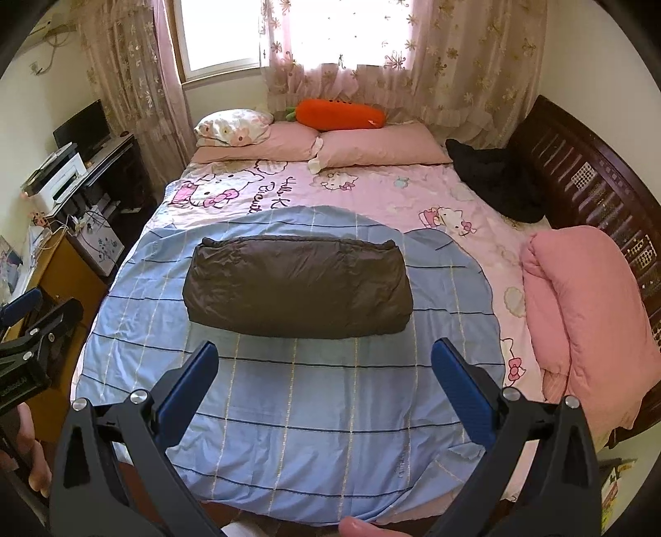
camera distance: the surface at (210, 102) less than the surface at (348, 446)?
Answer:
No.
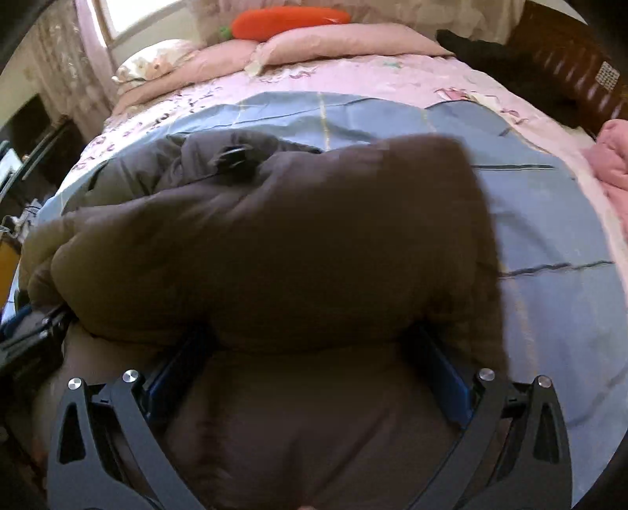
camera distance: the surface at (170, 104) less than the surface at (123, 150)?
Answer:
No.
